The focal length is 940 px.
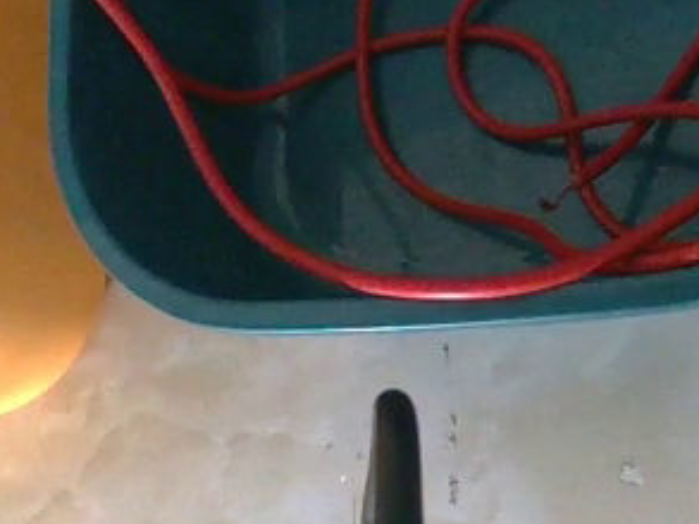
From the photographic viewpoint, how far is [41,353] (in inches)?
9.34

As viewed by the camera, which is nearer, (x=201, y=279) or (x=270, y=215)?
(x=201, y=279)

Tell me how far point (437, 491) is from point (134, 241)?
8.8 cm

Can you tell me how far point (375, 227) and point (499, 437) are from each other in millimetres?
58

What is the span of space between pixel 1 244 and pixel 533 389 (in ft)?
0.398

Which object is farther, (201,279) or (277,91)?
(277,91)

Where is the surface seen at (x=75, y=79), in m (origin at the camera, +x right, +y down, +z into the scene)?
(-0.054, -0.035, 0.194)

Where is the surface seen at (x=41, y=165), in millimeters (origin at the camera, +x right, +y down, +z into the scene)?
(-73, -22, 233)

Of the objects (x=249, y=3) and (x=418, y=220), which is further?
(x=249, y=3)

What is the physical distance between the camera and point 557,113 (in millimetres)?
215

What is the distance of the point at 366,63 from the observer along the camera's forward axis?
0.234 meters

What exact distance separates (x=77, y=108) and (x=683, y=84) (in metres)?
0.126

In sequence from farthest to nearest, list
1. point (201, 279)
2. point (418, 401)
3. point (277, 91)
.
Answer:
point (277, 91), point (418, 401), point (201, 279)

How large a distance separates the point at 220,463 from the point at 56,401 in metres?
0.056

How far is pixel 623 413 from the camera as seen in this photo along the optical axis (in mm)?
199

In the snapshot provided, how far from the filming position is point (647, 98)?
0.207 meters

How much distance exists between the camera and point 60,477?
257 mm

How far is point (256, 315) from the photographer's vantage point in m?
0.164

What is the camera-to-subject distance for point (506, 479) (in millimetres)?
207

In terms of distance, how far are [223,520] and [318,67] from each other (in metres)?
0.116

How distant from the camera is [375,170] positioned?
0.231 m

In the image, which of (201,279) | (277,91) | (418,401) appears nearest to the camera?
(201,279)

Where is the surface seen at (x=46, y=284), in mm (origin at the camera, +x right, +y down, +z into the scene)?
(-72, 6, 228)
